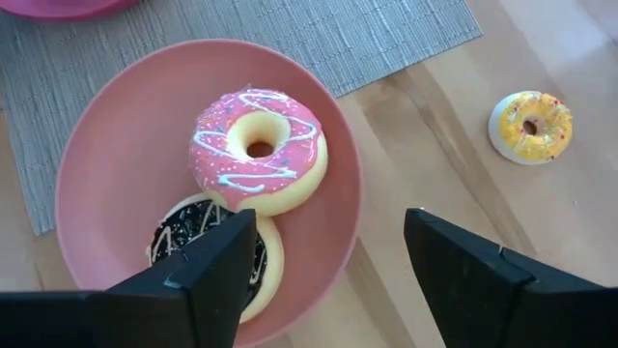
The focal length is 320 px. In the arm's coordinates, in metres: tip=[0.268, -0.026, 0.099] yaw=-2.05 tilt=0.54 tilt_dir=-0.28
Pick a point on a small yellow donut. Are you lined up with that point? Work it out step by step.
Small yellow donut: pixel (531, 120)
Where the gripper would land: (341, 227)
Gap right in the image ≈ 0.127 m
Gap up in the image ≈ 0.070 m
Image right, in the arm's axes = (cos(yaw), sin(yaw)) = (cos(-2.05), sin(-2.05)) = (-0.461, -0.887)
Image up, in the arm's axes = (-sin(yaw), cos(yaw)) = (0.887, -0.461)
Move = gap right × image right + gap up × image up = 0.127 × (-0.461, -0.887) + 0.070 × (0.887, -0.461) = (0.004, -0.145) m
New position = tip + move = (0.268, -0.026) + (0.004, -0.145) = (0.272, -0.171) m
Length of the move = √(0.004² + (-0.145)²) = 0.145 m
Lined up (within 0.02 m)? 0.145 ≥ 0.02, so no
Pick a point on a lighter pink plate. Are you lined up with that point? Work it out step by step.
Lighter pink plate: pixel (126, 178)
Where the gripper would land: (341, 227)
Gap right in the image ≈ -0.152 m
Gap up in the image ≈ 0.033 m
Image right, in the arm's axes = (cos(yaw), sin(yaw)) = (cos(-2.05), sin(-2.05)) = (-0.461, -0.887)
Image up, in the arm's axes = (-sin(yaw), cos(yaw)) = (0.887, -0.461)
Move = gap right × image right + gap up × image up = -0.152 × (-0.461, -0.887) + 0.033 × (0.887, -0.461) = (0.099, 0.120) m
New position = tip + move = (0.268, -0.026) + (0.099, 0.120) = (0.367, 0.094) m
Length of the move = √(0.099² + 0.120²) = 0.156 m
Lined up (within 0.02 m)? 0.156 ≥ 0.02, so no
